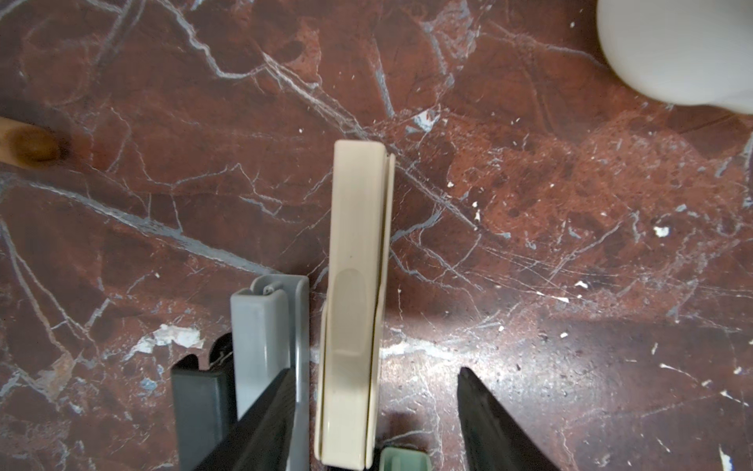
the grey pliers at pixel (261, 347) forward separation from the gripper tips along the tool axis - 0.02 meters.
sideways and up-down fingertip shift to the beige pliers at pixel (357, 285) - Left: 0.01 meters; up: 0.02 meters.
wrist-cam fingertip alignment to the pale green pliers at pixel (402, 457) - Right: 0.02 meters; down: 0.08 meters.
lateral correction for the grey pliers at pixel (261, 347) - Left.
depth to the beige pliers at pixel (357, 285) - 0.11 meters.
